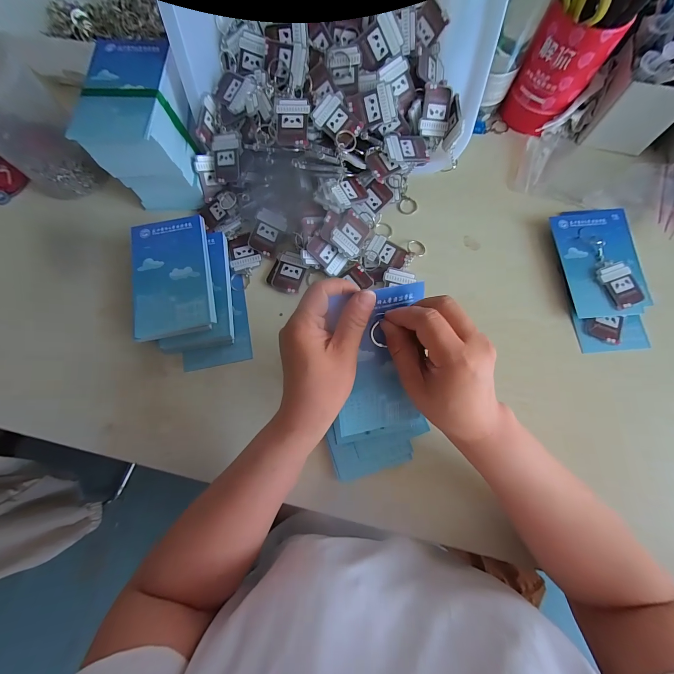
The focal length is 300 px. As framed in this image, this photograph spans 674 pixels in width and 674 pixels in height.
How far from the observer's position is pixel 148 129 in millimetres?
301

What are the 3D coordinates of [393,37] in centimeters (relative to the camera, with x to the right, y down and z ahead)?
(6.3, -33.4, 33.7)

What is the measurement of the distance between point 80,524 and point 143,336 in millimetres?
638

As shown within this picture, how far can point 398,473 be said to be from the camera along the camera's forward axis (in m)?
0.324

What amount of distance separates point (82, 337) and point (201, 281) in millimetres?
146

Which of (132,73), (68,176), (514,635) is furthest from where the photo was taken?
(68,176)

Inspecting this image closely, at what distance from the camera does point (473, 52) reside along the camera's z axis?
0.336 meters

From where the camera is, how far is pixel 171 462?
32.1 cm

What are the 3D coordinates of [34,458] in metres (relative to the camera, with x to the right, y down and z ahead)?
(-0.642, 0.257, 0.643)

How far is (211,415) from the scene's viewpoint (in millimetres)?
349

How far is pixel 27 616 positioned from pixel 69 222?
1182 millimetres

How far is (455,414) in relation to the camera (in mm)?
213

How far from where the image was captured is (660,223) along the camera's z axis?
38.1 centimetres

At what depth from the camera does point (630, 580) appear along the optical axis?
21.9 cm

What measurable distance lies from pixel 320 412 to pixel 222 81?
0.399 m

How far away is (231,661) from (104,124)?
17.78 inches

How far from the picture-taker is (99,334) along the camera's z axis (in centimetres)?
36.4

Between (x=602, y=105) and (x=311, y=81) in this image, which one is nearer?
(x=311, y=81)

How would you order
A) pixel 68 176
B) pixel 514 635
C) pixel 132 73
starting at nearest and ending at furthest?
pixel 514 635
pixel 132 73
pixel 68 176

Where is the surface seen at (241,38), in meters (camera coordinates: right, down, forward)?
(-0.109, -0.341, 0.345)

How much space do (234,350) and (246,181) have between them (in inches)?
8.25

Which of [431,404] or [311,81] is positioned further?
[311,81]

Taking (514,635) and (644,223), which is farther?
(644,223)
